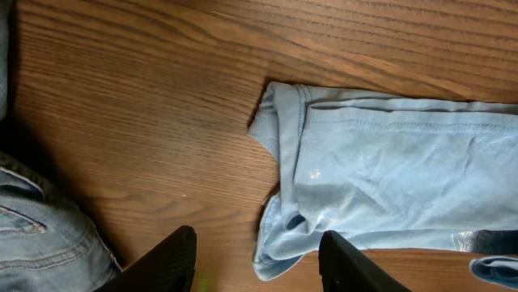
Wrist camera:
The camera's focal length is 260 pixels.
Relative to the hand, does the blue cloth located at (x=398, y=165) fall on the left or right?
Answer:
right
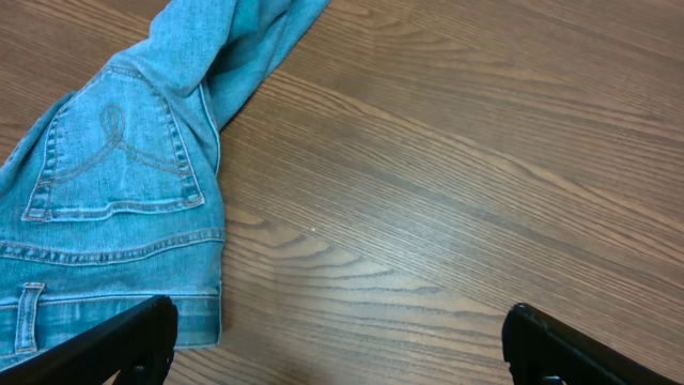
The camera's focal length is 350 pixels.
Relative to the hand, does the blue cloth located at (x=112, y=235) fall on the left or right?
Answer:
left
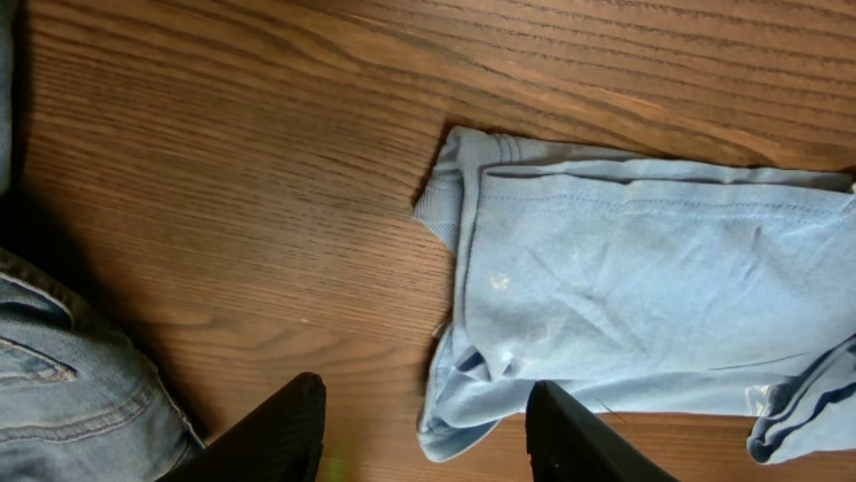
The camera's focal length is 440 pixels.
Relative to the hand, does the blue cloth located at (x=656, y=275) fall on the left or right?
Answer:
right
